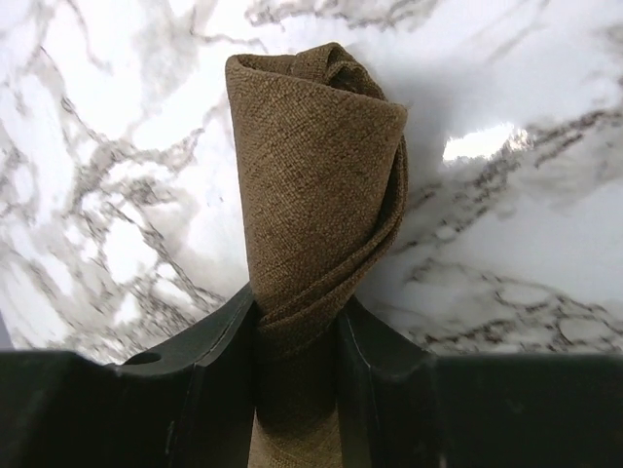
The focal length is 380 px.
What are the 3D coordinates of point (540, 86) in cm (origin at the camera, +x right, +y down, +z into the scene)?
(6.2, -4.1, 10.2)

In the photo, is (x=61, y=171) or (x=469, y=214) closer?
(x=469, y=214)

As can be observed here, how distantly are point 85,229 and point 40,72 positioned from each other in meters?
0.10

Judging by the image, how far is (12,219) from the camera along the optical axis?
31.2cm

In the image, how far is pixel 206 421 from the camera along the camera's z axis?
0.06m

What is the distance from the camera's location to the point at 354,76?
0.12m

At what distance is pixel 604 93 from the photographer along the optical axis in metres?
0.10

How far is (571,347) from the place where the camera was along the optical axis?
0.12 meters

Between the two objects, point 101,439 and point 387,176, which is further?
point 387,176

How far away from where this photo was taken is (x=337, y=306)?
0.11 metres

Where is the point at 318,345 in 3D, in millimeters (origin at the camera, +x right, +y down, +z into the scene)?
(1, 32, 115)

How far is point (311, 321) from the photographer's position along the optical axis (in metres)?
0.11

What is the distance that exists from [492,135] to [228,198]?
0.11 metres

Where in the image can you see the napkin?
(311, 175)

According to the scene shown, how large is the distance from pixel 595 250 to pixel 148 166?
7.69 inches

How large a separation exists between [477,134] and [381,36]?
44mm

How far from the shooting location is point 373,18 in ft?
0.40

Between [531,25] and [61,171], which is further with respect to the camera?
[61,171]
